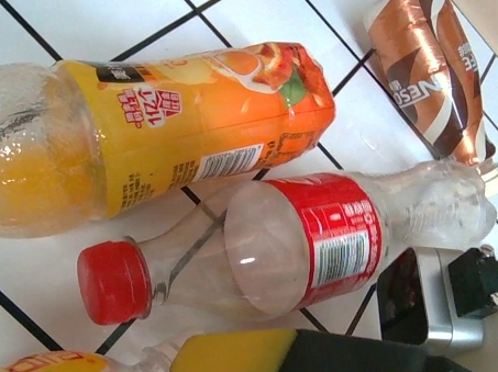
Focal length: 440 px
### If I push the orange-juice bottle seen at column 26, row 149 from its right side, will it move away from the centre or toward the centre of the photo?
away from the centre

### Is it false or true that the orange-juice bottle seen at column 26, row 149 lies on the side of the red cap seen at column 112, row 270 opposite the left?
false

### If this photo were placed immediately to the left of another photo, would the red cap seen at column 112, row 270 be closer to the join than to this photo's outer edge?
no

